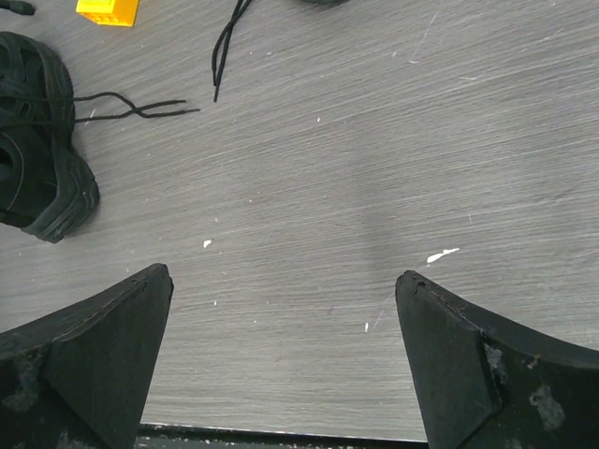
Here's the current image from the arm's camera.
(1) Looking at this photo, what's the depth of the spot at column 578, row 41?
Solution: The depth is 30.3 cm.
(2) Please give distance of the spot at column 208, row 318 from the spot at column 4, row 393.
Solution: I'd say 37.3 cm.
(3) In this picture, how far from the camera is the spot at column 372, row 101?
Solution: Looks like 36.1 cm.
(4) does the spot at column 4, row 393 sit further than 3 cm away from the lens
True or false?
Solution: true
